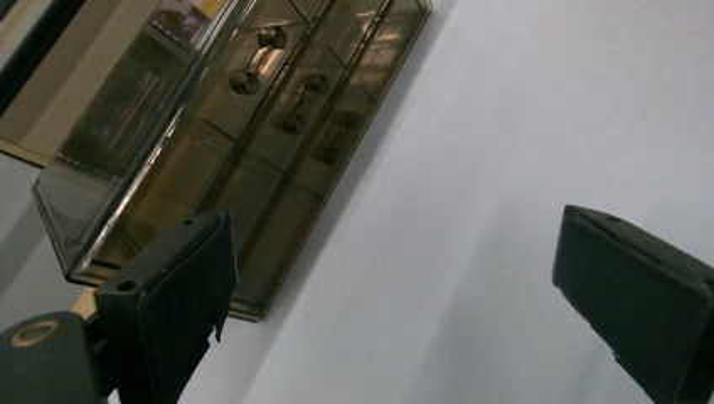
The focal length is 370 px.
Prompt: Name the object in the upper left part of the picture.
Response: A smoky transparent box with compartments

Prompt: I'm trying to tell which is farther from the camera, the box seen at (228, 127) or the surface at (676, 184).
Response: That would be the box seen at (228, 127).

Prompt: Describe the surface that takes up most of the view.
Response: It is a plain, smooth white or light grey surface.

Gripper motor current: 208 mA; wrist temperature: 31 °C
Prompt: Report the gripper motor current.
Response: 208 mA

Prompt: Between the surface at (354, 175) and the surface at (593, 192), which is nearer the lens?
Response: The surface at (593, 192) is nearer.

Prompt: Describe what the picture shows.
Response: Two dark gripper fingers reach in from the lower corners over a pale surface, with a tinted, see-through box with compartments at the upper left.

